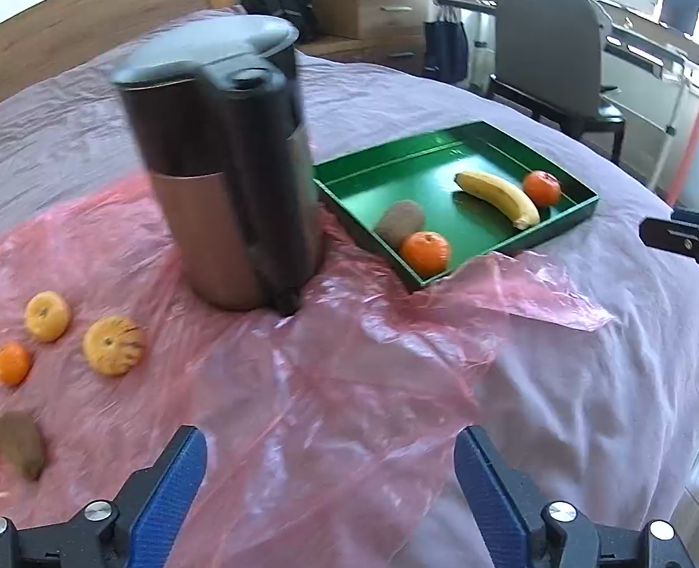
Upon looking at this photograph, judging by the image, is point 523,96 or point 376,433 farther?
point 523,96

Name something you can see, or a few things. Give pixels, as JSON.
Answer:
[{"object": "kettle", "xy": [229, 166]}]

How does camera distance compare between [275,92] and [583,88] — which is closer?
[275,92]

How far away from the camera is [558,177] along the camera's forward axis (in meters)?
0.447

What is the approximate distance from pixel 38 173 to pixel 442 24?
167.3 cm

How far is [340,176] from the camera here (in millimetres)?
462

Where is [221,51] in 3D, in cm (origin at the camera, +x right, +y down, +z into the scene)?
(-6.9, -13.3, 18.4)

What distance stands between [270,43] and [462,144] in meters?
0.397

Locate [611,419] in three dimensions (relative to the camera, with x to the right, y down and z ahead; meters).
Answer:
(0.206, 0.097, 0.240)

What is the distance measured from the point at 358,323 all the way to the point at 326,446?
3.71 inches

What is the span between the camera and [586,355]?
0.273m

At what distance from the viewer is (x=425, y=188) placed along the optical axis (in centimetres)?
45.1

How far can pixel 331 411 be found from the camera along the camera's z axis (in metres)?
0.254

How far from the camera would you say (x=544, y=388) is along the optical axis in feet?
0.847

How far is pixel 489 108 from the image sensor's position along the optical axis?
65.4 cm

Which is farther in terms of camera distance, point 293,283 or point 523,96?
point 523,96

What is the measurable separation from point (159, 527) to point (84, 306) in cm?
34.9

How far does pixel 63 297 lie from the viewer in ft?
1.102
